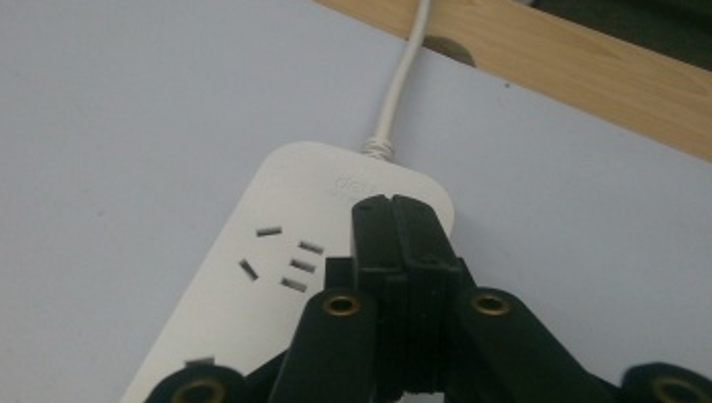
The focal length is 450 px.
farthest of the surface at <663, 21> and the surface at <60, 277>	surface at <663, 21>
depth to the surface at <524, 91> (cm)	22.2
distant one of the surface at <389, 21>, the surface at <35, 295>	surface at <389, 21>
